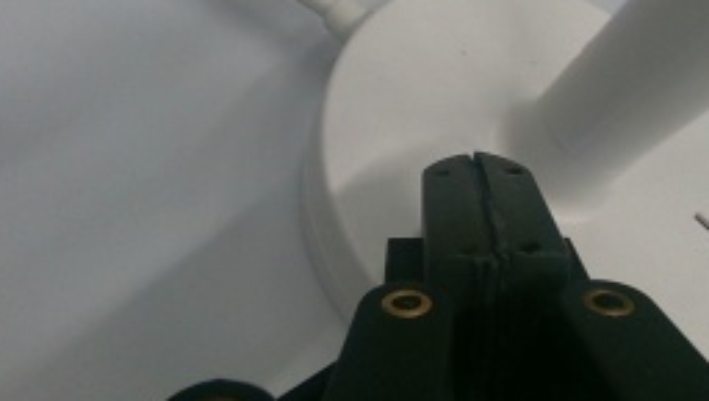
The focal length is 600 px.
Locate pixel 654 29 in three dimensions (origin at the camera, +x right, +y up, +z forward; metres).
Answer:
(0.044, 0.025, 0.083)

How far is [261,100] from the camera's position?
0.151 metres

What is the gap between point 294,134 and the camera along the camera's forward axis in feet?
0.489

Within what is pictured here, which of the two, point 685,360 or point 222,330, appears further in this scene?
point 222,330

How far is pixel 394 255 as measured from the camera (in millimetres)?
87

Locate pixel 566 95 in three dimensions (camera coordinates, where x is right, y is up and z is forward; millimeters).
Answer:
(38, 19, 104)

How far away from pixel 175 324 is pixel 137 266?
1.5cm

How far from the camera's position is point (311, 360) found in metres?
0.130

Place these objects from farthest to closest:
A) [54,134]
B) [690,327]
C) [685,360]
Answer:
[54,134] → [690,327] → [685,360]

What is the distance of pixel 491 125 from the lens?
125mm

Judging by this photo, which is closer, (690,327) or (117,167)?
(690,327)

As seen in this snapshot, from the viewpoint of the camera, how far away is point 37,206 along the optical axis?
0.430 ft

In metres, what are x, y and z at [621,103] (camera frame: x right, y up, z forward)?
(0.044, 0.016, 0.094)

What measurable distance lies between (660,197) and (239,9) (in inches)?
4.51

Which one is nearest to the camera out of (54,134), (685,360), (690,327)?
(685,360)

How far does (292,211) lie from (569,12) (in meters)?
0.084

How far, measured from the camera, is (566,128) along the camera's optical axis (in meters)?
0.105

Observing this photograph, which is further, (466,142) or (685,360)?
(466,142)

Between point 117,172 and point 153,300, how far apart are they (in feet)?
0.098

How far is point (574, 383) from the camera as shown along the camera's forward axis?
6.7 centimetres

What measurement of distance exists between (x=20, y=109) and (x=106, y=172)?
0.024m

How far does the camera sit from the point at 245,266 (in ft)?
0.442

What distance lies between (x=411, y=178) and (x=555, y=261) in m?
0.047
